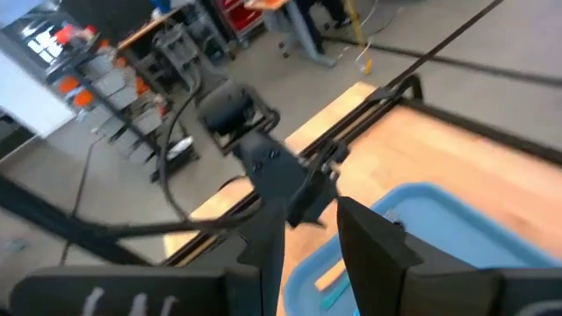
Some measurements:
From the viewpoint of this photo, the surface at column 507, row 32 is 1980 mm away.
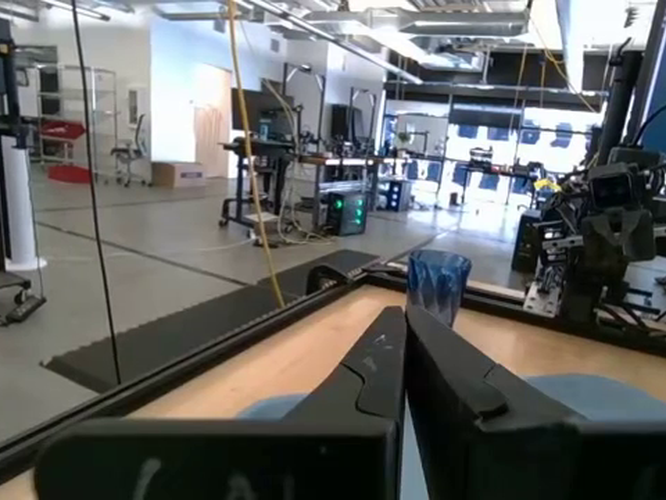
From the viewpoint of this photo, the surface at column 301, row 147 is 5409 mm away.
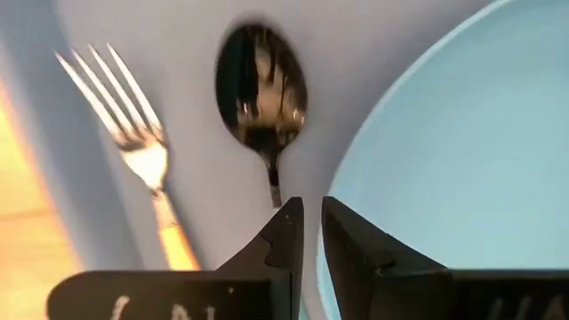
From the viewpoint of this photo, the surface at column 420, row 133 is 150 mm away.
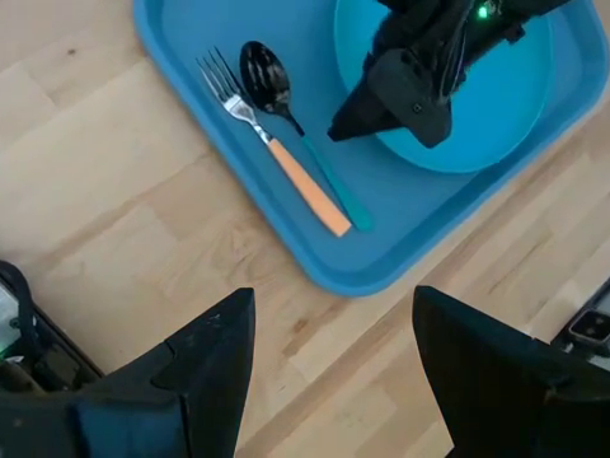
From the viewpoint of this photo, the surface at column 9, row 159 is 314 mm away.
